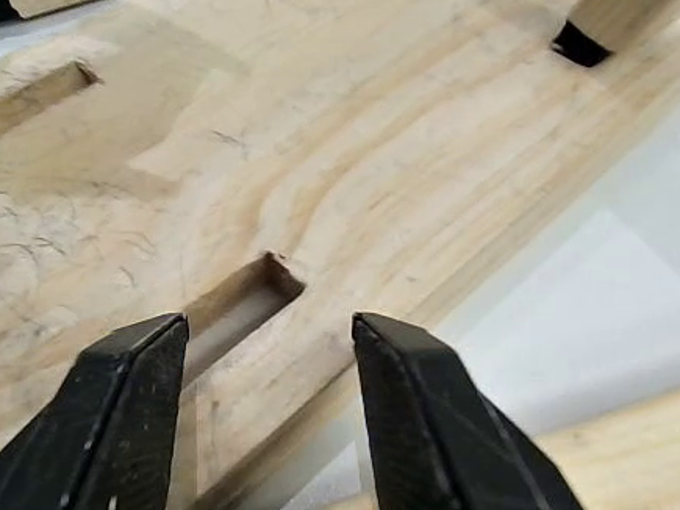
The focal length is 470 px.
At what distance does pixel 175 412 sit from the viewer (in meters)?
0.087

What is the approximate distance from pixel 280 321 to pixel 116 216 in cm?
4.9

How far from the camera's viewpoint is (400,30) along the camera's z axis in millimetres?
152

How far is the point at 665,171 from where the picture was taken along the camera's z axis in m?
0.163

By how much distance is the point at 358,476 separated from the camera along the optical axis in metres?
0.112

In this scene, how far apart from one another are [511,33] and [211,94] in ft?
0.290

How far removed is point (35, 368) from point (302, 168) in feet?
0.254

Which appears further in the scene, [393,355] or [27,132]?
[27,132]

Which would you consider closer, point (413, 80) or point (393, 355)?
point (393, 355)

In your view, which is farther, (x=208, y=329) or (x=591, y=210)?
(x=591, y=210)

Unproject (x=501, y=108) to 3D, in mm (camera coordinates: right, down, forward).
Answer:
(41, -38, 136)

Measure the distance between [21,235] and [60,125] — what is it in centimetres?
3.8

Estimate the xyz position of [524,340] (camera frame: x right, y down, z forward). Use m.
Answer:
(0.048, 0.023, 0.131)

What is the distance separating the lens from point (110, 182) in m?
0.117

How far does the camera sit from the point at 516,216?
11.8cm

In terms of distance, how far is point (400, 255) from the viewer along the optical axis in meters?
0.111

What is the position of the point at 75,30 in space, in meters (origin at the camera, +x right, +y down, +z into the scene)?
(-0.083, -0.071, 0.148)

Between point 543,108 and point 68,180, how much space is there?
0.124 m

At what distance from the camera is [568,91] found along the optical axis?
14.0 centimetres

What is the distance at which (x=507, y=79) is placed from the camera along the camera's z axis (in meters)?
0.142

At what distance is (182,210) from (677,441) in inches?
4.64
